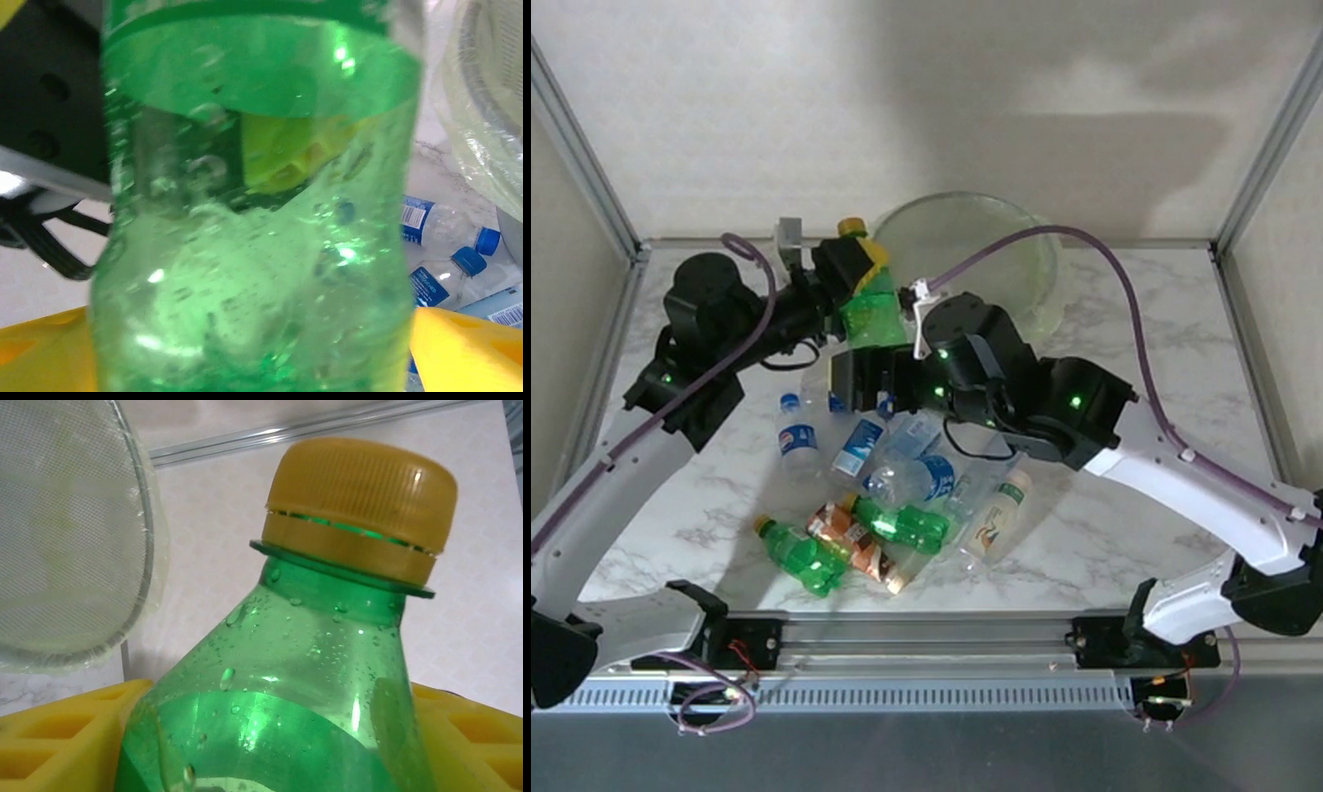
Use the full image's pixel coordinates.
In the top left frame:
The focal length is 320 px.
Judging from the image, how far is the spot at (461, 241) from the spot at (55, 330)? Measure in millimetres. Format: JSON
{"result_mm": 410}

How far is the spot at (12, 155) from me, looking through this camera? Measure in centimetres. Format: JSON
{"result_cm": 6.1}

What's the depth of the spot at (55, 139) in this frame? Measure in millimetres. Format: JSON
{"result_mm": 68}

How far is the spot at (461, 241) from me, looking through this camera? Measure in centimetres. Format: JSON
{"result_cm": 37.2}

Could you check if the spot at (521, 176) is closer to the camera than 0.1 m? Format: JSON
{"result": false}

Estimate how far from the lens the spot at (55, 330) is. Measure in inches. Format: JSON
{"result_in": 2.9}

